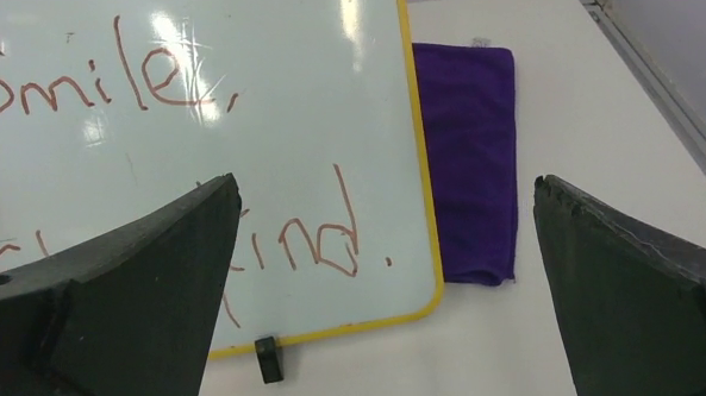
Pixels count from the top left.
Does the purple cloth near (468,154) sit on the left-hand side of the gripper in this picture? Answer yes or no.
No.
